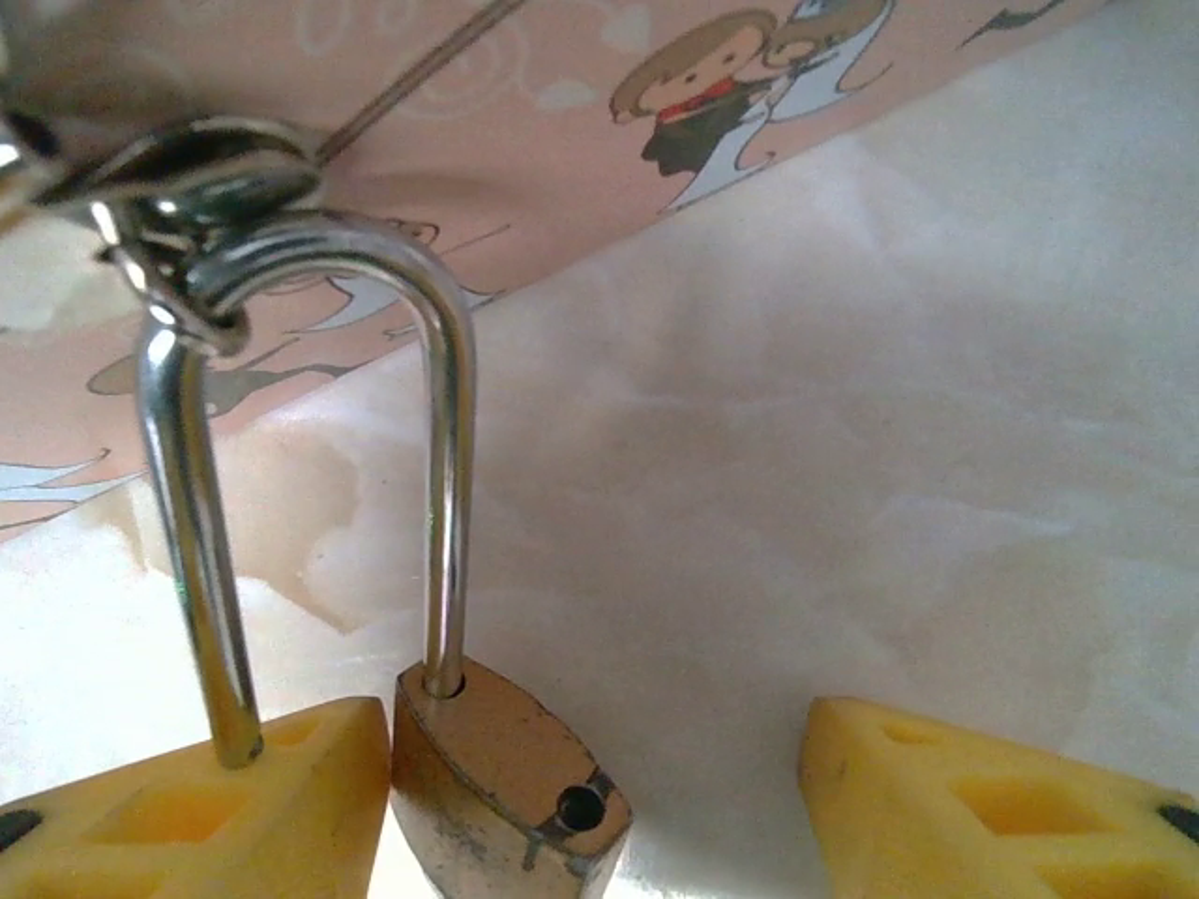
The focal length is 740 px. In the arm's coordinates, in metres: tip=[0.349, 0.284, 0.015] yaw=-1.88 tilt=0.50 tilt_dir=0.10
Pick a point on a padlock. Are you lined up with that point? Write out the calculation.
Padlock: pixel (508, 789)
Where the gripper would land: (604, 735)
Error right in the picture ≈ -0.006 m
Error up in the picture ≈ 0.000 m
Picture right, in the arm's axes = (cos(yaw), sin(yaw)) = (cos(-1.88), sin(-1.88)) = (-0.304, -0.953)
Picture up, in the arm's axes = (-sin(yaw), cos(yaw)) = (0.953, -0.304)
Move = error right * picture right + error up * picture up = -0.006 * (-0.304, -0.953) + 0.000 * (0.953, -0.304) = (0.002, 0.006) m
Goal = tip + move = (0.349, 0.284) + (0.002, 0.006) = (0.351, 0.290) m
Distance to move = sqrt(0.002^2 + 0.006^2) = 0.006 m
Lined up (within 0.02 m)? 0.006 < 0.02, so yes
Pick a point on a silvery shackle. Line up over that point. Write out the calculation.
Silvery shackle: pixel (452, 471)
Where the gripper would land: (604, 735)
Error right in the picture ≈ -0.010 m
Error up in the picture ≈ 0.034 m
Picture right, in the arm's axes = (cos(yaw), sin(yaw)) = (cos(-1.88), sin(-1.88)) = (-0.304, -0.953)
Picture up, in the arm's axes = (-sin(yaw), cos(yaw)) = (0.953, -0.304)
Move = error right * picture right + error up * picture up = -0.010 * (-0.304, -0.953) + 0.034 * (0.953, -0.304) = (0.035, -0.001) m
Goal = tip + move = (0.349, 0.284) + (0.035, -0.001) = (0.384, 0.283) m
Distance to move = sqrt(0.035^2 + (-0.001)^2) = 0.035 m
Lined up already (within 0.02 m)? 0.035 >= 0.02, so no
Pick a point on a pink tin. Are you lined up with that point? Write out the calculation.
Pink tin: pixel (564, 132)
Where the gripper would land: (604, 735)
Error right in the picture ≈ 0.004 m
Error up in the picture ≈ 0.063 m
Picture right, in the arm's axes = (cos(yaw), sin(yaw)) = (cos(-1.88), sin(-1.88)) = (-0.304, -0.953)
Picture up, in the arm's axes = (-sin(yaw), cos(yaw)) = (0.953, -0.304)
Move = error right * picture right + error up * picture up = 0.004 * (-0.304, -0.953) + 0.063 * (0.953, -0.304) = (0.059, -0.023) m
Goal = tip + move = (0.349, 0.284) + (0.059, -0.023) = (0.408, 0.261) m
Distance to move = sqrt(0.059^2 + (-0.023)^2) = 0.063 m
Lined up (within 0.02 m)? 0.063 >= 0.02, so no
